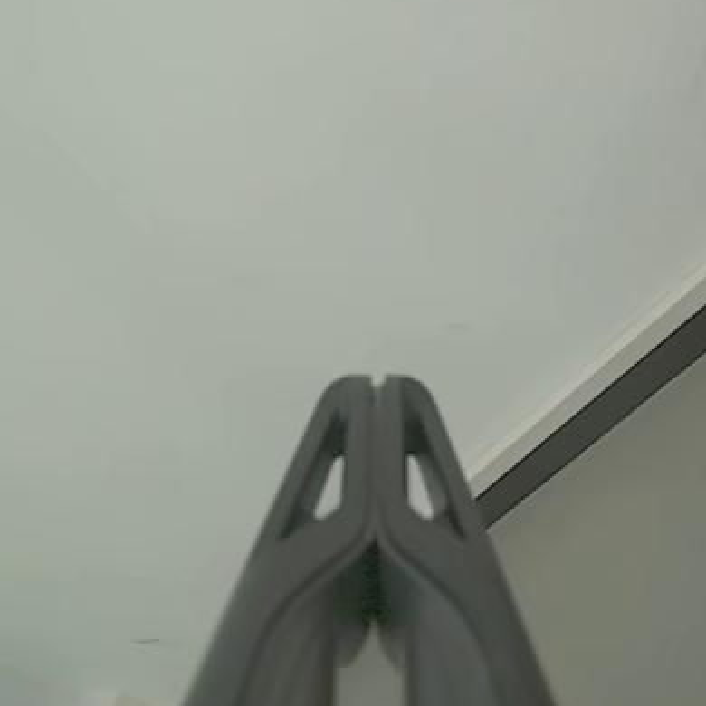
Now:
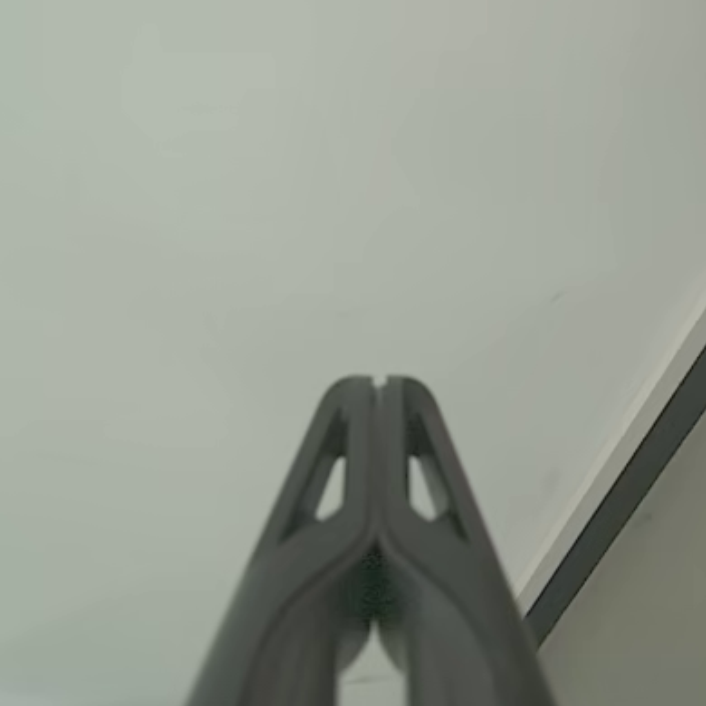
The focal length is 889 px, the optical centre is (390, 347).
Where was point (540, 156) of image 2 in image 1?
[488, 188]
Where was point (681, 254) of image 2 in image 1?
[584, 321]
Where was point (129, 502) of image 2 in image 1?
out of view
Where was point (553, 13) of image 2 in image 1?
[543, 59]
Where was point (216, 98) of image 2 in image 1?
[198, 24]
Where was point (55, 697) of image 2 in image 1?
out of view
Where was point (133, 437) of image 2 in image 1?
out of view
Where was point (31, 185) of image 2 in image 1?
out of view
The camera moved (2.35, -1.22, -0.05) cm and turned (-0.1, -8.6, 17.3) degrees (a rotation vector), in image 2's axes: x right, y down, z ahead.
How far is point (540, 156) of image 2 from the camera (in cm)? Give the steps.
Same point in image 1: (488, 188)
Lens distortion: small
Corrected for the turn = (488, 188) rotated by (0.1, 8.6, -17.3) degrees = (570, 140)
Shift in x = 570 - 540 = 30 px
Pixels from centre = 570 - 390 = 180 px
Depth = (focal length * move right - pixels from centre * move ahead) / shift = (889 * 2.35 - 180 * (-0.05)) / 30 = (2089.15 - (-9)) / 30 = 2098.15 / 30 = 69.9 cm
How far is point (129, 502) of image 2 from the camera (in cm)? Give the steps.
Same point in image 1: out of view, so can't triangulate
Depth by eye ≈ 87.5 cm
